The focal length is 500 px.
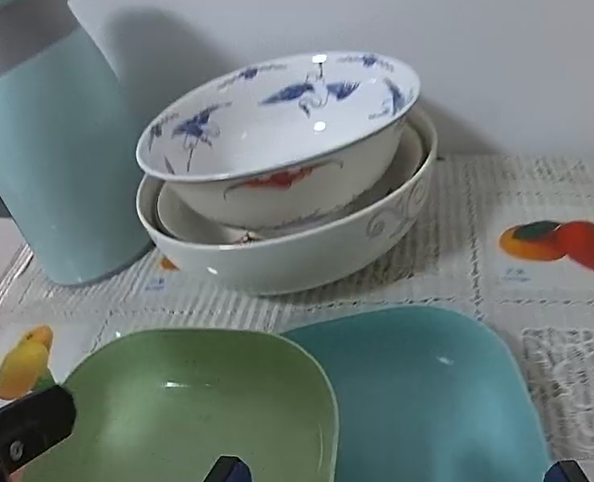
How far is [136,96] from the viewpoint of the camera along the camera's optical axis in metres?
0.43

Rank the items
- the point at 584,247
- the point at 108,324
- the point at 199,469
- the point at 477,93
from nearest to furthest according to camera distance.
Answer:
the point at 199,469, the point at 584,247, the point at 108,324, the point at 477,93

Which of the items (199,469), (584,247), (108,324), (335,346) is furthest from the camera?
(108,324)

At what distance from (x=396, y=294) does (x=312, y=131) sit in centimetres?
15.5

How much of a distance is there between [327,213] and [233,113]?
0.14 m

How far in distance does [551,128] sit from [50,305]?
0.44 meters

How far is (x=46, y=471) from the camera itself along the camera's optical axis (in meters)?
0.19

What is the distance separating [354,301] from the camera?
288 millimetres

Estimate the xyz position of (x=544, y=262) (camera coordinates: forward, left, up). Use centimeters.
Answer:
(28.5, -15.5, -1.0)

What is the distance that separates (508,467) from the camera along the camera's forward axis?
0.579 ft

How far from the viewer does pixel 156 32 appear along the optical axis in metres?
0.39

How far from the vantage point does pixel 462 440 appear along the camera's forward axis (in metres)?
0.20

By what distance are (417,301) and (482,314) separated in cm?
3.8

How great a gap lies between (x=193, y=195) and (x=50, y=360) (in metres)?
0.17

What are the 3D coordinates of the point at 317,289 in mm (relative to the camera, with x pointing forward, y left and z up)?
(310, -13, -31)

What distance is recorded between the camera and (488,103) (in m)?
0.38

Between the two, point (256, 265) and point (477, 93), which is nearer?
point (256, 265)

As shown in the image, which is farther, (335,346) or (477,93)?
(477,93)

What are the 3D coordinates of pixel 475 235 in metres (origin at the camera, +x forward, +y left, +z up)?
(0.318, -0.119, 0.006)

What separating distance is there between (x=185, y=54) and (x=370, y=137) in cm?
23.4

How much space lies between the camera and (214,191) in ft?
0.84

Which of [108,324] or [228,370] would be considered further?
[108,324]

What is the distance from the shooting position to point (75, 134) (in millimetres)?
321
